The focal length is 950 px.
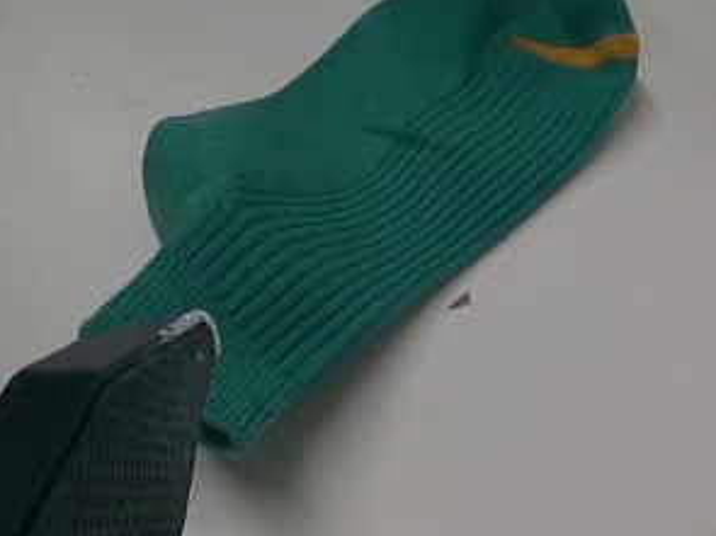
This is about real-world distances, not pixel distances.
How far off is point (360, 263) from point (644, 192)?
3.28 inches

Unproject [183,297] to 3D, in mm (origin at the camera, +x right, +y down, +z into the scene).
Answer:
(-37, 6, 209)

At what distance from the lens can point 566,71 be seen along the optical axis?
0.884ft

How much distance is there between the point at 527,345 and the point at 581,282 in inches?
0.94

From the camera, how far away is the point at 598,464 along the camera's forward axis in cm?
20.8

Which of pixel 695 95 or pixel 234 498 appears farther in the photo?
pixel 695 95

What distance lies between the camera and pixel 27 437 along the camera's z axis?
72 mm

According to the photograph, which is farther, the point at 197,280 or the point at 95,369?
the point at 197,280

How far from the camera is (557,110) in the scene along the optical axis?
263 millimetres

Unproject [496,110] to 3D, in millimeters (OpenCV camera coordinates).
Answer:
(39, -44, 264)

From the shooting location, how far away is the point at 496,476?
0.21 metres

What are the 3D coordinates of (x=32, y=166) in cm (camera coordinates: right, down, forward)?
(-8.8, -2.8, 27.0)

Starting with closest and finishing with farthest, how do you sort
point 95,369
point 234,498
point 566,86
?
1. point 95,369
2. point 234,498
3. point 566,86

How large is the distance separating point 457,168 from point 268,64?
7.1 cm

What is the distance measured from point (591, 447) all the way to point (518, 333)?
0.03m

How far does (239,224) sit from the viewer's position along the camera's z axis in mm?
218

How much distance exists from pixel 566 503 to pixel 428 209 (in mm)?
83

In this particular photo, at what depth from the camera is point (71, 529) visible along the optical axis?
7.0 centimetres

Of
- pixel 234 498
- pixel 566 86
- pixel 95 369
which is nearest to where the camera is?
pixel 95 369

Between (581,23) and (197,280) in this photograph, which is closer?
(197,280)

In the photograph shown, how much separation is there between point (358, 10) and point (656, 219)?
0.12 meters

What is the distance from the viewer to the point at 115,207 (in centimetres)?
25.7

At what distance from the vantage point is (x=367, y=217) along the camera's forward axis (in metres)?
0.24
